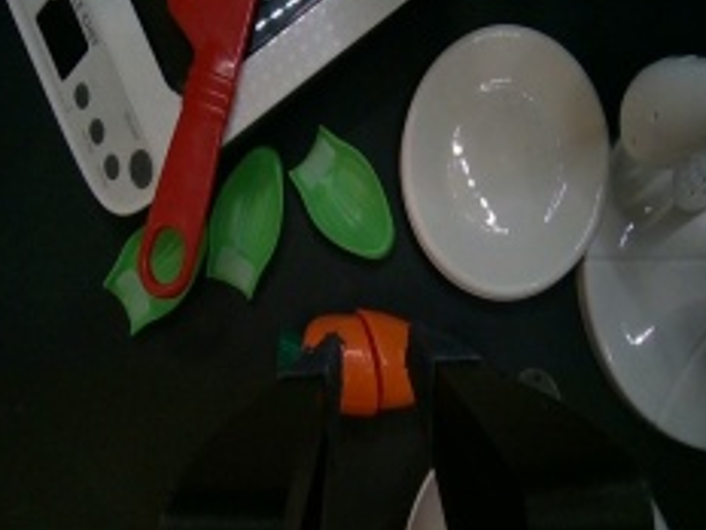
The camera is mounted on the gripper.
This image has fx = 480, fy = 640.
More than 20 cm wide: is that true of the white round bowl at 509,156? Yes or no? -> No
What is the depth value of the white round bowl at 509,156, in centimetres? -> About 22.8 cm from the camera.
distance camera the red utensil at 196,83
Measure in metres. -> 0.215 m from the camera.
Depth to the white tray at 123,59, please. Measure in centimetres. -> Depth: 22.7 cm.
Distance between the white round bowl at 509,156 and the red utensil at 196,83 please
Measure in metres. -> approx 0.148 m
